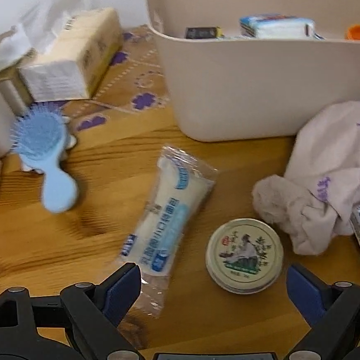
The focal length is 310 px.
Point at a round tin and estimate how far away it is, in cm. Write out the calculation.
Location: (245, 255)
Opposite edges: (205, 256), (283, 256)
Size in pixels = 283 - 205 = 78 px
True size ≈ 5.3 cm
Distance from the camera = focal length · true size / size in pixels = 310 · 5.3 / 78 = 21.1 cm
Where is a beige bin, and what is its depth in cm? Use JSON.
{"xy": [257, 90], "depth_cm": 21.4}
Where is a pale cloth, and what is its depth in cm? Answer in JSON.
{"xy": [331, 172], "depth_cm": 18.2}
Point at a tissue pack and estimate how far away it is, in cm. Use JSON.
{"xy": [71, 53], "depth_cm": 27.2}
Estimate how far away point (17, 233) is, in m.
0.244
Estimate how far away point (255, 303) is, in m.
0.210
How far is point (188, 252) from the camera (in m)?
0.232
